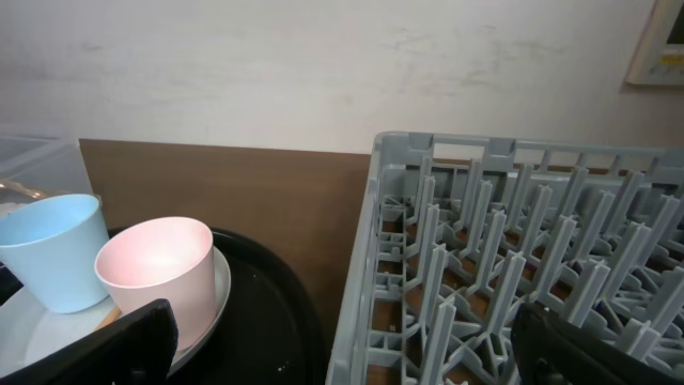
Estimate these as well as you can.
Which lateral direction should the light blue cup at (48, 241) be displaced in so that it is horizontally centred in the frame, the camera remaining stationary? right
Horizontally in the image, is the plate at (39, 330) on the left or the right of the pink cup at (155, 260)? left
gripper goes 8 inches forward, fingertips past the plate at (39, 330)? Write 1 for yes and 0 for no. 1
